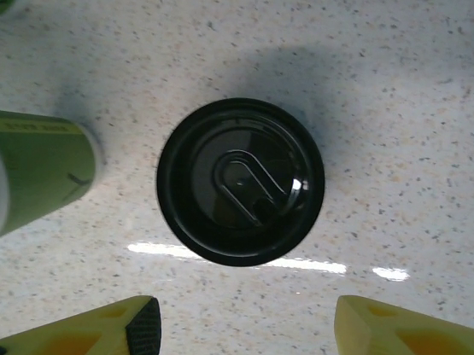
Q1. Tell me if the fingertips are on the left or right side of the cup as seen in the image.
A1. right

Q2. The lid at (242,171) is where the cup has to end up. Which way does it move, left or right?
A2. right

